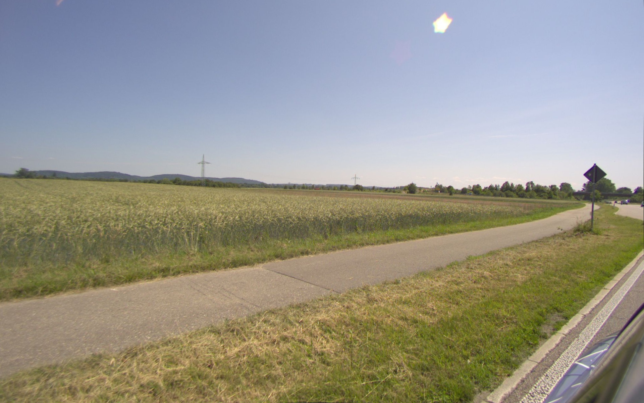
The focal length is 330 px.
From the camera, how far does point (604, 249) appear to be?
9.32 metres

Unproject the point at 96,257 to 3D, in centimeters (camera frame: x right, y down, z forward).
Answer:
(-468, 120, 703)

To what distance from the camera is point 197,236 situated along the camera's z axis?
28.8ft

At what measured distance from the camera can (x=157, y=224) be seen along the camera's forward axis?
29.3 ft

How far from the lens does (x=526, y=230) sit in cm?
1609

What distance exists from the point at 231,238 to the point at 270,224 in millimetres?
1514

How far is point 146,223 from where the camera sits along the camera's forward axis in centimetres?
788

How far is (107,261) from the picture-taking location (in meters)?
6.90

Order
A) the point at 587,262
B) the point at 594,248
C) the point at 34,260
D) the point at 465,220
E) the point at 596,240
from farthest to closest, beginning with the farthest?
1. the point at 465,220
2. the point at 596,240
3. the point at 594,248
4. the point at 587,262
5. the point at 34,260

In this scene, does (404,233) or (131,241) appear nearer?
(131,241)

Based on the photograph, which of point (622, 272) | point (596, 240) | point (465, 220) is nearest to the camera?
point (622, 272)

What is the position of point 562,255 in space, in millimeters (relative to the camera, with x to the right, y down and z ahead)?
(6418, 1448, 8712)

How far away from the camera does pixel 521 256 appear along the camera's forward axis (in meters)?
8.42

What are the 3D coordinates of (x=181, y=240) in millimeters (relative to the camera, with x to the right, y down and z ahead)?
(-3406, 1029, 8330)

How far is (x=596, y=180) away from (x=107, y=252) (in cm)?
1816

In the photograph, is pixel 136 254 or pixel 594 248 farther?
pixel 594 248

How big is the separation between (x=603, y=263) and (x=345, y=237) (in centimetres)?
654

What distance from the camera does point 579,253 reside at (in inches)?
359

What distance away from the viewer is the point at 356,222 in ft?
41.8

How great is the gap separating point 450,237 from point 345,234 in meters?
4.33

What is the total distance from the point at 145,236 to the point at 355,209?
9249 millimetres

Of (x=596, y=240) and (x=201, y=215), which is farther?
(x=596, y=240)

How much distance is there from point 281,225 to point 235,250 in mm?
2993
